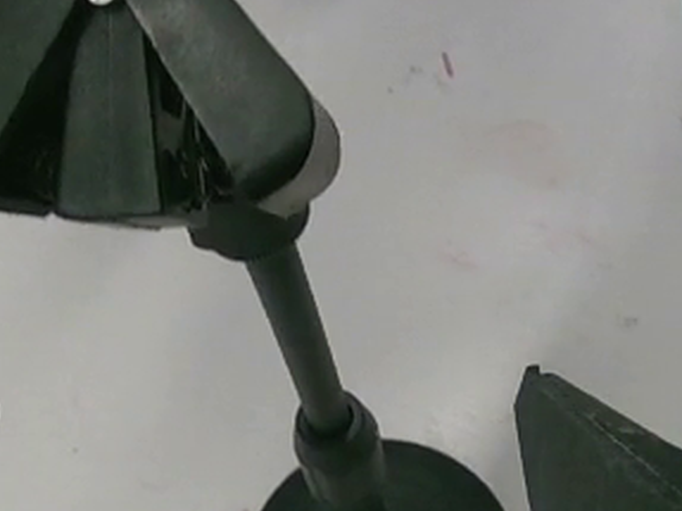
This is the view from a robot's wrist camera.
Input: Tell me if point (x=134, y=483) is nearer to the camera than 20 cm. Return a boolean.
Output: False
Input: What distance is point (x=490, y=200) from the camera at?
Output: 47 cm
Input: How far away does point (x=222, y=269) sit from the point where this was shot?
Output: 47 cm
Input: How far apart, point to point, are point (x=490, y=200) and point (x=222, y=269)?
Output: 14 cm
